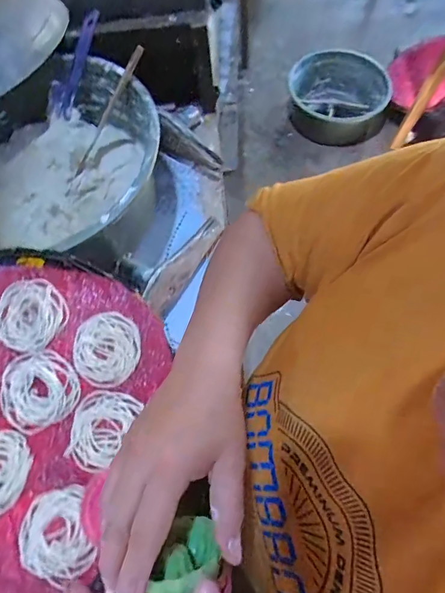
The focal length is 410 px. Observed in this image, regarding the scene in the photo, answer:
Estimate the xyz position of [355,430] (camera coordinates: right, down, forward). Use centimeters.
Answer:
(8.3, 8.4, 25.6)

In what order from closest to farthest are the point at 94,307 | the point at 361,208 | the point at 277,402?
the point at 361,208 < the point at 277,402 < the point at 94,307

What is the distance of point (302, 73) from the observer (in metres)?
1.73

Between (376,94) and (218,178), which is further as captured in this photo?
(376,94)

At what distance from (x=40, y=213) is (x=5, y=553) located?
541 millimetres

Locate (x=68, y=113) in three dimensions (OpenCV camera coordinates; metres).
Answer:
(-0.280, -0.334, 0.748)

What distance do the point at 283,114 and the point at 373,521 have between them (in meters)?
1.71

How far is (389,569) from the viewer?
23.4 cm

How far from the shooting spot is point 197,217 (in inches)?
30.24

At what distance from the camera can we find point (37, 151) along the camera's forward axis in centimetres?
73.8

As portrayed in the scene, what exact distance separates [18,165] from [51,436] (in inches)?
22.33

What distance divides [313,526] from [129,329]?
0.24 metres

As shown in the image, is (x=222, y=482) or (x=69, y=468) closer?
(x=222, y=482)

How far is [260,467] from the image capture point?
321mm

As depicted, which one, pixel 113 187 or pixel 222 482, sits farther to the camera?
pixel 113 187

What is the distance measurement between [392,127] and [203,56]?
111.7cm

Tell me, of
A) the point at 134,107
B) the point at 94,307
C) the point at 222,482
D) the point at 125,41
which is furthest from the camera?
the point at 125,41

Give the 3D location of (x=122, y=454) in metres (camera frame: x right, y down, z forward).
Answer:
(-0.058, 0.092, 0.238)

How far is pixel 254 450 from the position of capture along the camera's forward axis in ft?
1.08

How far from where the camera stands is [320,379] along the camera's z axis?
0.28 meters

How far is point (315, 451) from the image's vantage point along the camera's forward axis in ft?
0.91

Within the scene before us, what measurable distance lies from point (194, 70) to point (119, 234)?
1.162ft

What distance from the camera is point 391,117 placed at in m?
1.55
